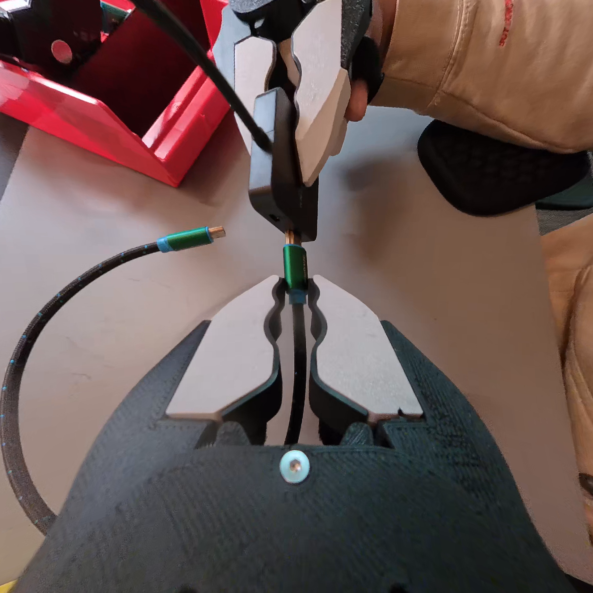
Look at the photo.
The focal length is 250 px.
Q1. What's the distance to the black chair armrest seen at x=500, y=170 from the camera position in metres? Round it.
A1. 0.25 meters

Q2. For this image, determine the depth of point x=191, y=17. Measure in metres. Round it.
A2. 0.26 meters

Q3. Could you tell me how far apart the black switch seen at x=282, y=166 and point x=574, y=489 really are in metres? Round it.
A3. 0.32 meters

Q4. For this image, determine the depth of the green HDMI plug seen at x=295, y=268. Measure in metres. Round it.
A4. 0.13 meters

Q5. Please tell me the depth of point x=519, y=565 as seen from the camera. Measure in metres. Round it.
A5. 0.04 meters

